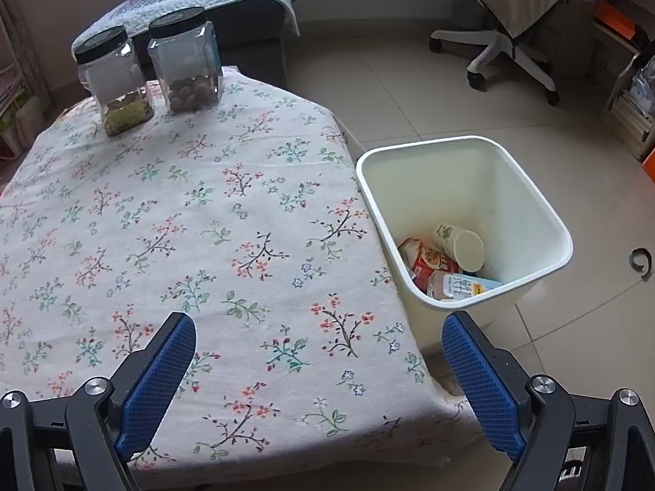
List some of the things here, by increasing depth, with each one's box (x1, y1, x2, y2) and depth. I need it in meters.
1. clear jar with black lid: [74, 27, 154, 136]; 0.405 m
2. clear jar with black lid: [148, 7, 223, 113]; 0.426 m
3. white trash bin: [357, 136, 573, 354]; 0.468 m
4. paper cup: [433, 223, 485, 272]; 0.484 m
5. red snack wrapper: [398, 238, 461, 293]; 0.493 m

